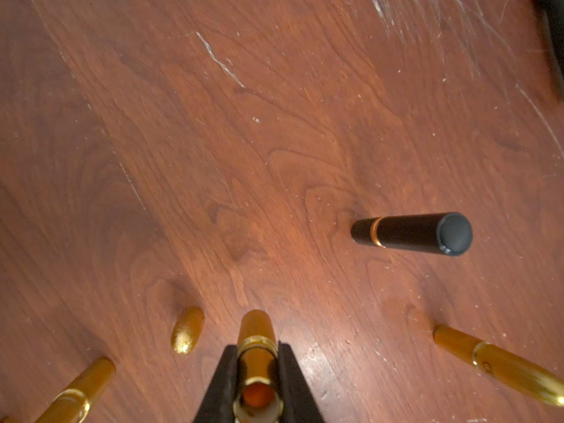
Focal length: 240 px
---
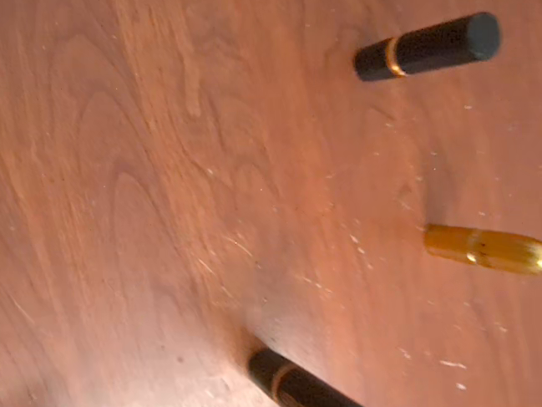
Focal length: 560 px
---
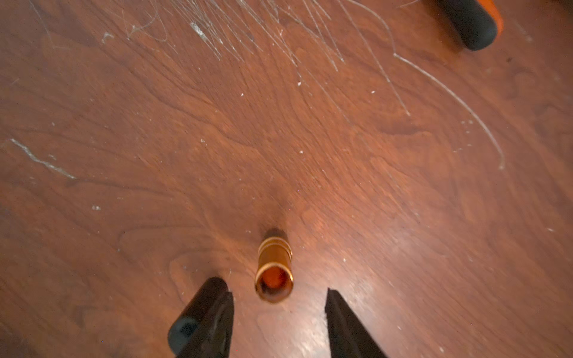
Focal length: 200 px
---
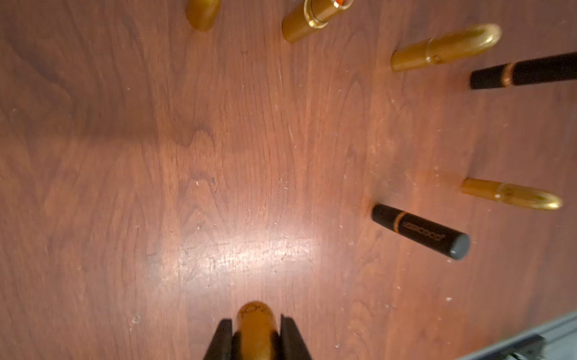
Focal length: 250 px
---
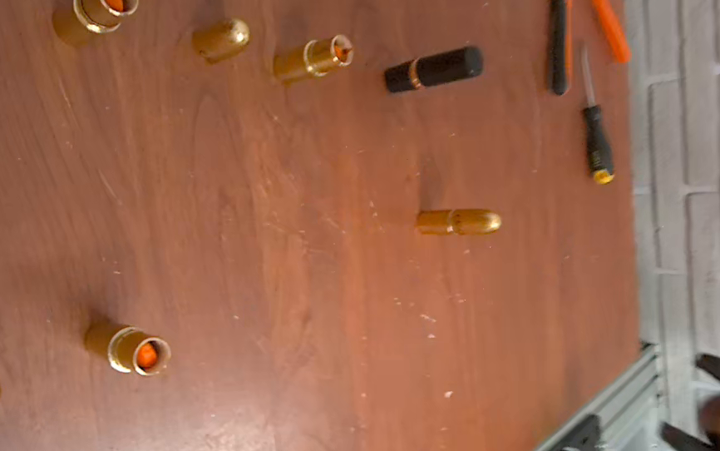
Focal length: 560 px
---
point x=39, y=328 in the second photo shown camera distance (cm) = 25
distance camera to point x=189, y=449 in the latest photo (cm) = 34
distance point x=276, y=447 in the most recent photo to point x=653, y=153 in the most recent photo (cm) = 64
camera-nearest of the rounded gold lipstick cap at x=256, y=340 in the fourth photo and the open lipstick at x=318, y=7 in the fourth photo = rounded gold lipstick cap
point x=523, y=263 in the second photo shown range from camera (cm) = 30
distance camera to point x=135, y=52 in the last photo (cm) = 32
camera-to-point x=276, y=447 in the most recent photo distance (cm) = 37
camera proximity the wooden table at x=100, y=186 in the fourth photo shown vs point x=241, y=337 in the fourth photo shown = point x=241, y=337 in the fourth photo shown
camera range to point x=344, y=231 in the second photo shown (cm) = 33
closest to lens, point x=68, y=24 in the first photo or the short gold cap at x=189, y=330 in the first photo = short gold cap at x=189, y=330 in the first photo
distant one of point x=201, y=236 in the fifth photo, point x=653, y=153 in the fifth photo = point x=653, y=153 in the fifth photo
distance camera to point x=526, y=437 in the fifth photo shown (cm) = 56
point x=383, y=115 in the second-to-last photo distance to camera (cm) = 25
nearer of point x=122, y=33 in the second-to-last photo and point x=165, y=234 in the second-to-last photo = point x=122, y=33 in the second-to-last photo
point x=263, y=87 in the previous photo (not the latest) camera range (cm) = 19
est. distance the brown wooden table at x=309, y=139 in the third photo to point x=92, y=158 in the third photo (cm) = 16
